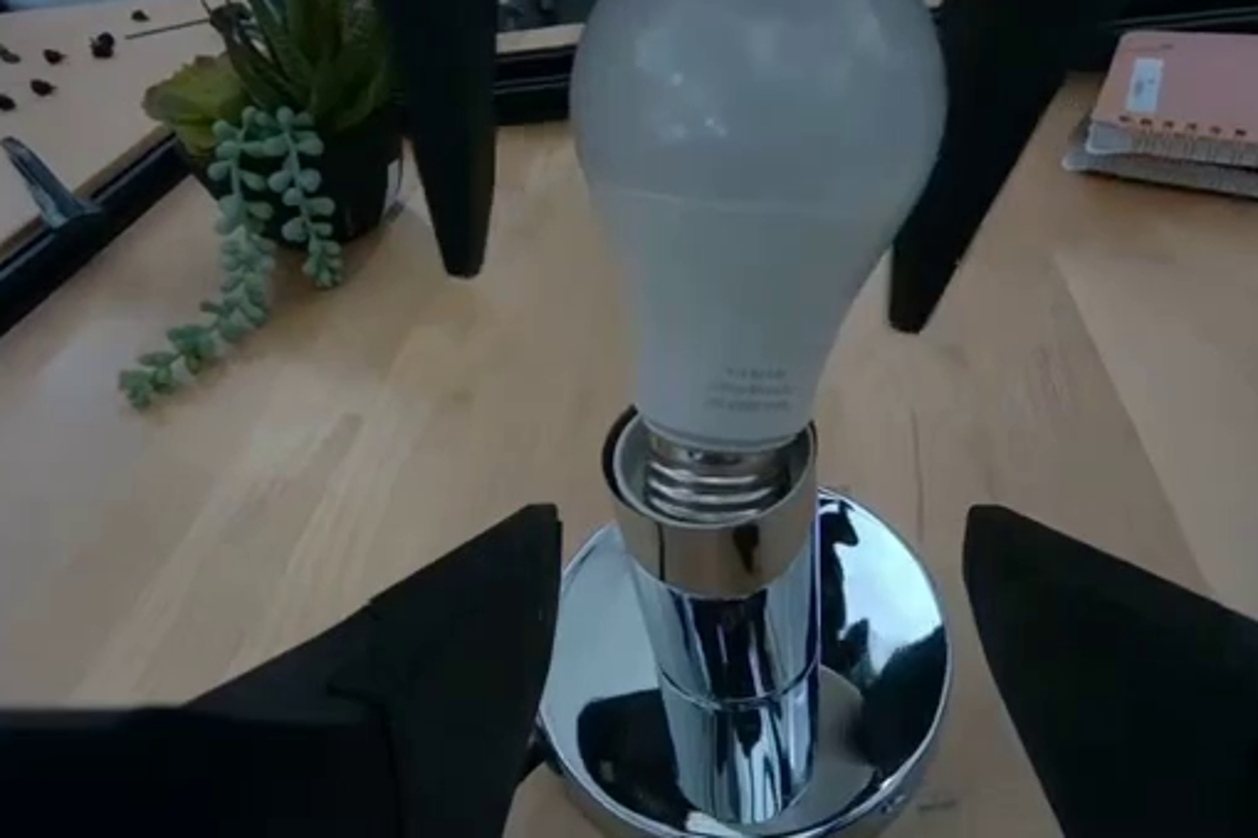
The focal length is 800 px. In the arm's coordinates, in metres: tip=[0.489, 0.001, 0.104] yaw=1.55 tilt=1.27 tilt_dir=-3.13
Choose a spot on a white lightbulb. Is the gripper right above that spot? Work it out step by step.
White lightbulb: pixel (784, 92)
Going straight down, the gripper lands at: (784, 808)
Error right in the image ~ 0.007 m
Error up in the image ~ 0.019 m
Image right, in the arm's axes = (cos(yaw), sin(yaw)) = (cos(1.55), sin(1.55)) = (0.021, 1.000)
Image up, in the arm's axes = (-sin(yaw), cos(yaw)) = (-1.000, 0.021)
Move = error right * image right + error up * image up = 0.007 * (0.021, 1.000) + 0.019 * (-1.000, 0.021) = (-0.019, 0.007) m
New position = tip + move = (0.489, 0.001) + (-0.019, 0.007) = (0.470, 0.008) m
Distance to move = sqrt((-0.019)**2 + 0.007**2) = 0.02025 m
Lined up (within 0.02 m)? 0.02025 >= 0.02, so no
